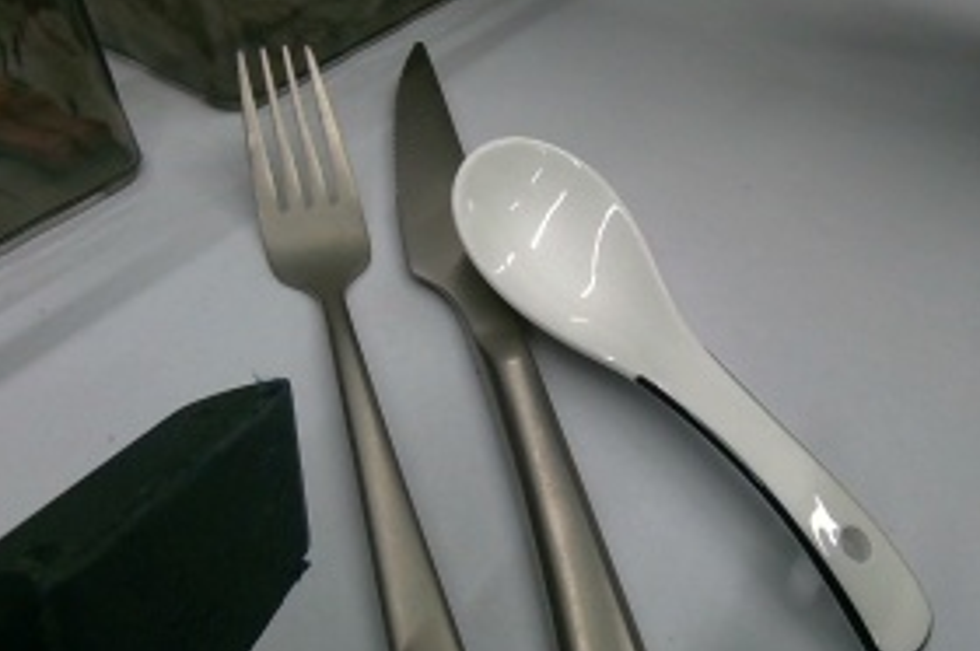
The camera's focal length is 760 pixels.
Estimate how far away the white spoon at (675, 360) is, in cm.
15.5
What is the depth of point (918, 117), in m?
0.26
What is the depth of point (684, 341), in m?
0.16
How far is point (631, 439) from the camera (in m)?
0.16
